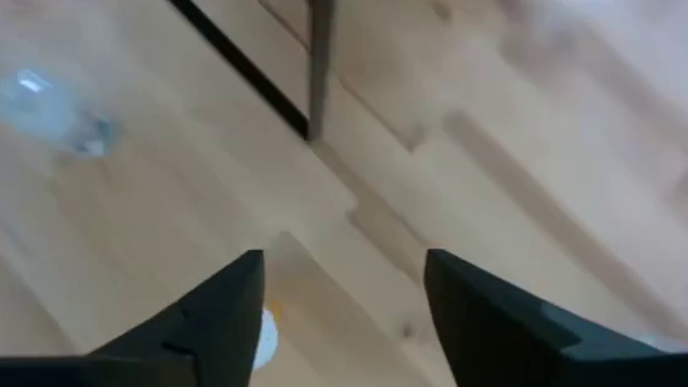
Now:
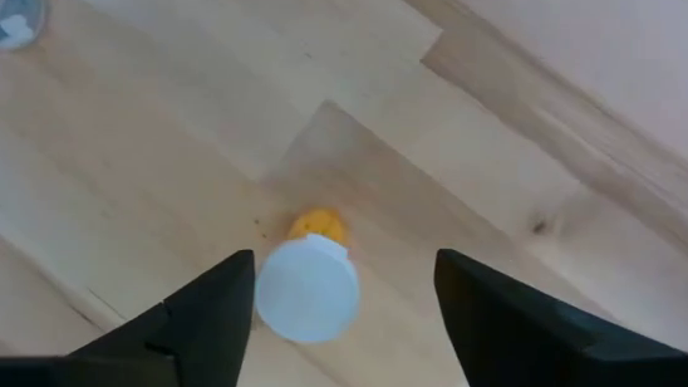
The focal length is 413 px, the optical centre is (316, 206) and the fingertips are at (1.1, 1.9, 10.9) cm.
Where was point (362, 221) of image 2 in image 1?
[297, 316]
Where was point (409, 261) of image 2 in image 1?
[326, 350]
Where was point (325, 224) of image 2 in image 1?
[272, 312]
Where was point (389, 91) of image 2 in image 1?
[324, 229]
